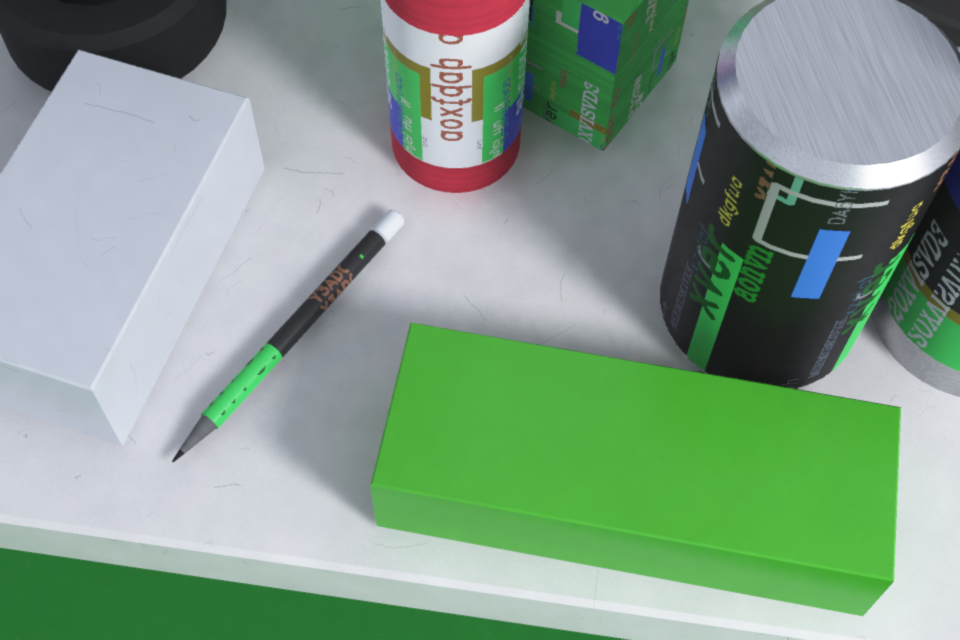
### Give the depth of the block at (x=641, y=469) relative to the camera.
That's 38.4cm.

### How far apart, point to point, are the point at (x=232, y=11) and the point at (x=823, y=260)?
Around 25.9cm.

### More than 20cm between the camera and the can at (x=807, y=183)?
yes

### As seen in the photo, which lies farther from the camera: the point at (x=915, y=198) or the pen at (x=293, y=330)?
The pen at (x=293, y=330) is the farther one.

